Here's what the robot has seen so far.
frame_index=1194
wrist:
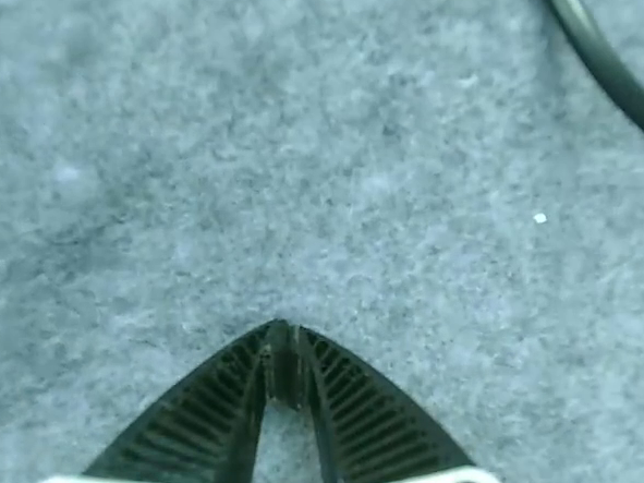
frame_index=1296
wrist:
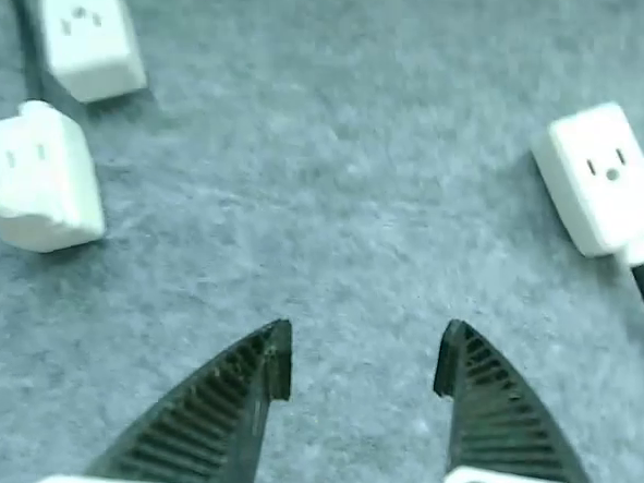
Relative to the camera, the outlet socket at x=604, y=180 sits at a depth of 171 millimetres.
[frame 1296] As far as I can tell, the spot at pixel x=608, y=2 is 201 millimetres from the camera.
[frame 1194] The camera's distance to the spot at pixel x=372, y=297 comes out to 144 millimetres.
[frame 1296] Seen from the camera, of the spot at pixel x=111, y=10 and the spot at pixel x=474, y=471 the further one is the spot at pixel x=111, y=10.
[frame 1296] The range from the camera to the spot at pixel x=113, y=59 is 188 millimetres.
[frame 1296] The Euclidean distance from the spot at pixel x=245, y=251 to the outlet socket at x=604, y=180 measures 132 millimetres.
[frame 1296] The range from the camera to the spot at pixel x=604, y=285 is 186 millimetres.
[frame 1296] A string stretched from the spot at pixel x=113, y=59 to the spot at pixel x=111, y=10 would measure 17 millimetres.
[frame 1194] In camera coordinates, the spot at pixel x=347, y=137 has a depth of 140 millimetres.
